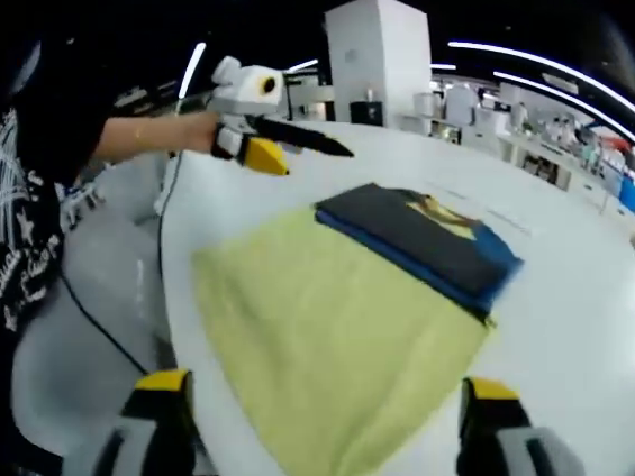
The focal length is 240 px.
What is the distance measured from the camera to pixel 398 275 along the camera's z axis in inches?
10.38

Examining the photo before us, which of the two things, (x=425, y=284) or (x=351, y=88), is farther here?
(x=351, y=88)

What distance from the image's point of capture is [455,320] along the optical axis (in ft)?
0.652

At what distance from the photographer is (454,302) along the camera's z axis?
224 millimetres

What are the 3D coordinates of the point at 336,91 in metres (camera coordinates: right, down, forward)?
(0.258, -2.153, 2.962)

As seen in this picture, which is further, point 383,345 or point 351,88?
point 351,88

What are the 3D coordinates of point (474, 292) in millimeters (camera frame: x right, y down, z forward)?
(182, 58, 224)

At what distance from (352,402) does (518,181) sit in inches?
31.69

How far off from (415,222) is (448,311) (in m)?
0.177

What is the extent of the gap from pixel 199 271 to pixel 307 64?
604.3 centimetres

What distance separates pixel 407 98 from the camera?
2.526m

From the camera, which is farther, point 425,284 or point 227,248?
point 227,248

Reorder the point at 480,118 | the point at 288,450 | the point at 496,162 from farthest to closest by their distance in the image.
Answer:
the point at 480,118 → the point at 496,162 → the point at 288,450

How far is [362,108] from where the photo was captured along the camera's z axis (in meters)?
2.482

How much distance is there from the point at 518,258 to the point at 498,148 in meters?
2.225

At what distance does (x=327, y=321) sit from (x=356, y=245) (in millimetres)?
132

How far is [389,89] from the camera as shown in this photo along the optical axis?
2.372 metres

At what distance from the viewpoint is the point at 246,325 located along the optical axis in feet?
0.761

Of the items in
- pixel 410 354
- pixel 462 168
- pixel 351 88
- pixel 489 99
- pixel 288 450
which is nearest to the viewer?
pixel 288 450

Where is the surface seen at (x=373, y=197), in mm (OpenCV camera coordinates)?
(105, -79, 435)

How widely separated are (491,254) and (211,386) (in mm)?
391

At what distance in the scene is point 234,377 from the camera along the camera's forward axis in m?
0.184

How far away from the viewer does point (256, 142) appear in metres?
0.214
